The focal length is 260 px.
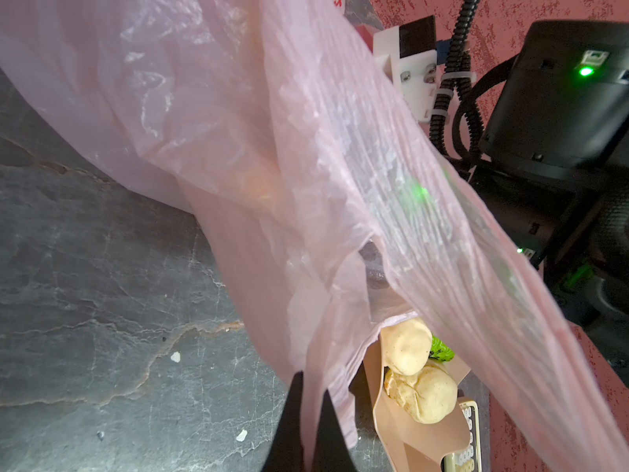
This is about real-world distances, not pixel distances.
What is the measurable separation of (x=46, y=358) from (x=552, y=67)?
0.276m

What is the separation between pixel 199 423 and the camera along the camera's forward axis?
0.180 m

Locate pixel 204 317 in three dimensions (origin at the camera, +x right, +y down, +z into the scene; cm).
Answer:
(-8.0, 5.5, 19.1)

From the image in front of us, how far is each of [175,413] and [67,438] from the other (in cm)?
5.3

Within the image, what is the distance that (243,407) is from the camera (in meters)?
0.204

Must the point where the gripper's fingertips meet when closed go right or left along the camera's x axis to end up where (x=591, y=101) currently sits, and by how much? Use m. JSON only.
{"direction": "right", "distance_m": 0.122}

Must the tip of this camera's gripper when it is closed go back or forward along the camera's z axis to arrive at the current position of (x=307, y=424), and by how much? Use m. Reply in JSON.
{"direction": "back", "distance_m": 0.024}

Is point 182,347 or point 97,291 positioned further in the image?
point 182,347

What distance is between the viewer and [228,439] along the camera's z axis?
19.3 cm

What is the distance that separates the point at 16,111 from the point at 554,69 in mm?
262

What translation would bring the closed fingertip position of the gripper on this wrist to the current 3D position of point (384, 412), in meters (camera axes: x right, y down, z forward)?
(0.084, 0.141, 0.216)

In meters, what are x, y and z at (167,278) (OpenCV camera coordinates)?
(-0.099, 0.027, 0.176)

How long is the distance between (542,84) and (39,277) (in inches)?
10.24

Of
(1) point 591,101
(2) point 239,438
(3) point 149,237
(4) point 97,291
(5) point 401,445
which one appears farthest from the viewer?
(5) point 401,445

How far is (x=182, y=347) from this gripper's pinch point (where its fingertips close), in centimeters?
12.2

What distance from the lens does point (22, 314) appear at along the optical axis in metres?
0.127

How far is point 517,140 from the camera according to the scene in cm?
13.3

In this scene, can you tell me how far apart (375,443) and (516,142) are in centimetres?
32.5

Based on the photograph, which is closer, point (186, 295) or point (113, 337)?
point (113, 337)

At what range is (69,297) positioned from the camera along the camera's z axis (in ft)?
0.460

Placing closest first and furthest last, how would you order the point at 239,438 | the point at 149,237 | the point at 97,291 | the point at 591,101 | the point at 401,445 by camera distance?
the point at 591,101 < the point at 97,291 < the point at 149,237 < the point at 239,438 < the point at 401,445

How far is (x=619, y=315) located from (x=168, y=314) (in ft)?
0.778

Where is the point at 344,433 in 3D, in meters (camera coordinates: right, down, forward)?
(0.010, 0.063, 0.092)

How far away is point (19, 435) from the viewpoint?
122 millimetres

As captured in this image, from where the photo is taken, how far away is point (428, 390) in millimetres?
302

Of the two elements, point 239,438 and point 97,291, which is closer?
point 97,291

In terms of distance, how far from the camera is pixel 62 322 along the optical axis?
0.137m
